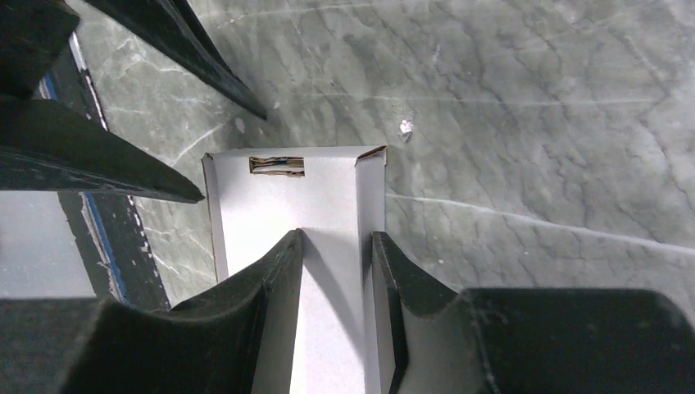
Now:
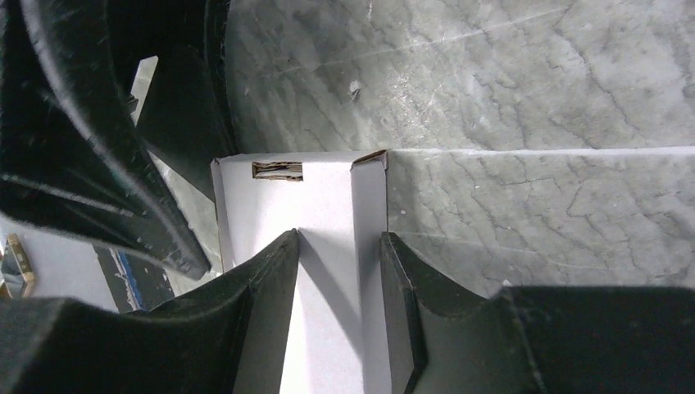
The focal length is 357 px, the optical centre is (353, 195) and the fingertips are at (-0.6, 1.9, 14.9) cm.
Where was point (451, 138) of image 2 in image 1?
[506, 201]
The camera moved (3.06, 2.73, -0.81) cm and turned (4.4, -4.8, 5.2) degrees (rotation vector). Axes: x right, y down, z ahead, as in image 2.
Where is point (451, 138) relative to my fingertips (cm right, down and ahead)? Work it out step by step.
In image 1: (506, 201)
Lens distortion: small
Without the rotation = (506, 201) rotated by (-4.4, 4.8, -5.2) degrees = (544, 213)
Shift in x = 544 - 451 = 93 px
Pixels from centre = 544 - 353 = 191 px
Depth = (focal length * move right - pixels from centre * move ahead) / shift = (357 * 3.06 - 191 * (-0.81)) / 93 = (1092.42 - (-154.71)) / 93 = 1247.13 / 93 = 13.4 cm
Right of the camera = (x - centre x) * depth / focal length = (451 - 353) * 13.4 / 357 = 3.7 cm
Down from the camera = (y - centre y) * depth / focal length = (138 - 195) * 13.4 / 357 = -2.1 cm
From the fingertips = (right, down, depth) - fingertips = (3.7, -2.1, 13.4) - (-0.6, 1.9, 14.9) = (4.3, -4.0, -1.5) cm
Between the fingers? no
